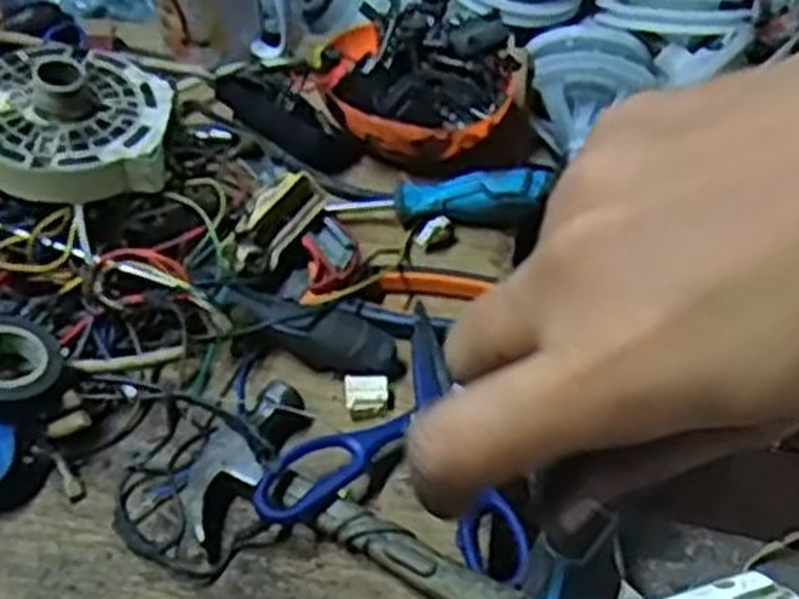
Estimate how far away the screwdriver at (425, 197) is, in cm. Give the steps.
Edges: (326, 211), (550, 188)
Real span parallel to the image plane ≈ 15.7 cm
Apparent span = √((550 − 326)² + (211 − 188)²) = 225 px
Focal length ≈ 1010 px
Depth = focal length × real span ÷ apparent span = 1010 × 15.7 ÷ 225 = 70.5 cm
